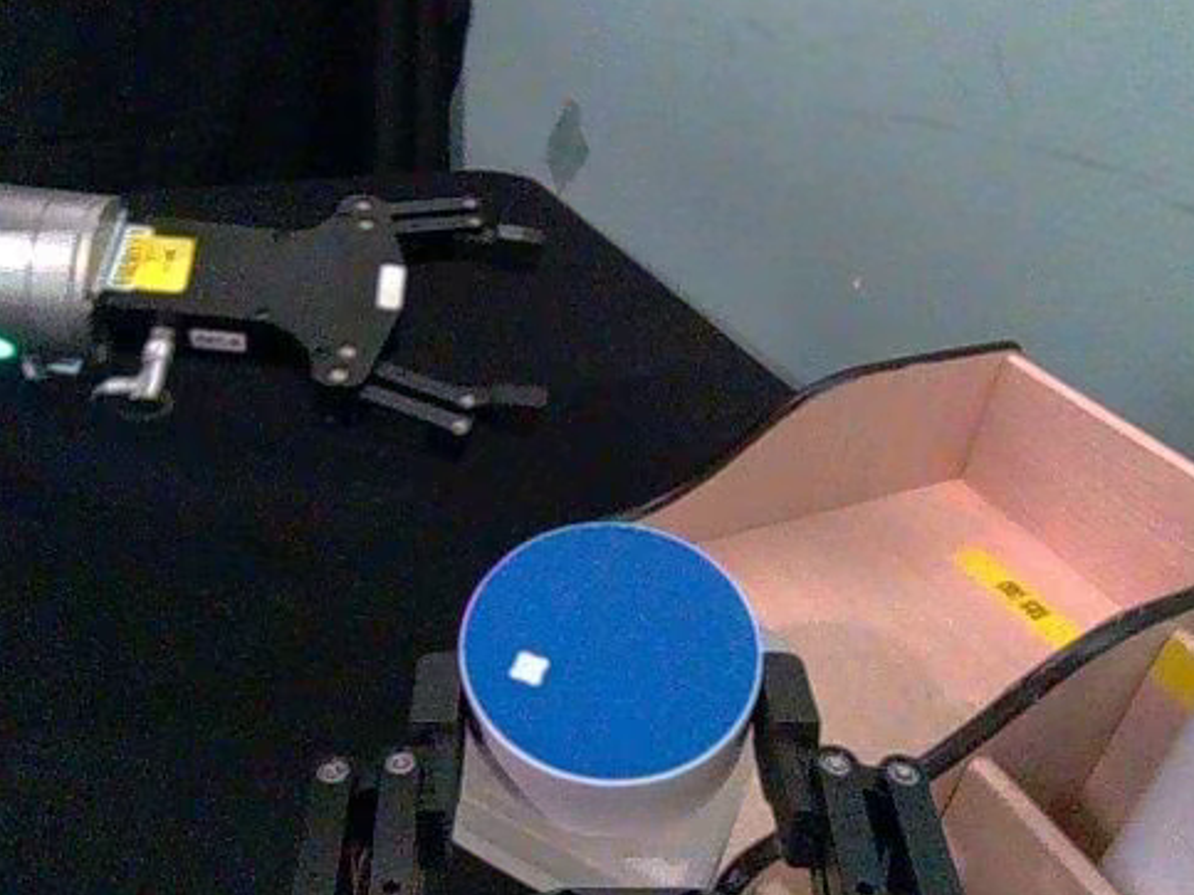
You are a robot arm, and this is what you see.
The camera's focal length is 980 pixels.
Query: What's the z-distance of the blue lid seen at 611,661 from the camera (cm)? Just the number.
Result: 15.0
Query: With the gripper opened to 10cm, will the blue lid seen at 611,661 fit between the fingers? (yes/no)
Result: Yes
